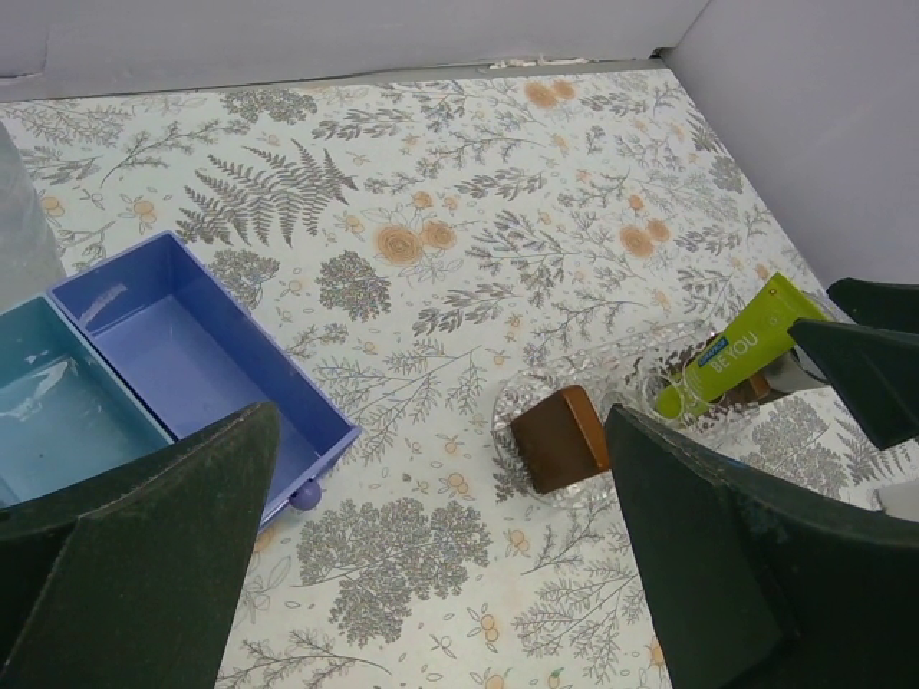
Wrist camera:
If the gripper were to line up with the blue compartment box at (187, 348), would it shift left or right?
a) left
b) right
a

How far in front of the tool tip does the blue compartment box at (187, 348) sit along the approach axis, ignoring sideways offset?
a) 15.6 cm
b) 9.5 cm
a

